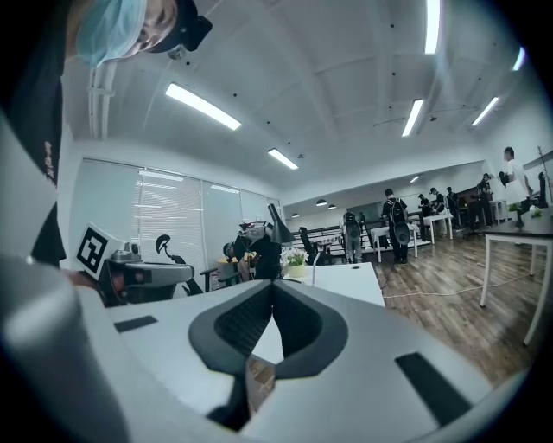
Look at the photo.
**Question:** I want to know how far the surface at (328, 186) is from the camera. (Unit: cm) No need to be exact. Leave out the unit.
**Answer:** 429

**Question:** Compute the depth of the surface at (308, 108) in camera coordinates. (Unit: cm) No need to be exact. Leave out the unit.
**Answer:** 247

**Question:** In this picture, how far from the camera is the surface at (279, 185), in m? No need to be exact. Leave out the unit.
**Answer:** 5.11

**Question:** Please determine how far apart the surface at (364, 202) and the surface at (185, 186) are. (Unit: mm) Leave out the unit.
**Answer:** 5746

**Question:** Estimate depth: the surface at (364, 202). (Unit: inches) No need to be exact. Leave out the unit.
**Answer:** 180

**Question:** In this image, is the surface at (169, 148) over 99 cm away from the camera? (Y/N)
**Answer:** Y.

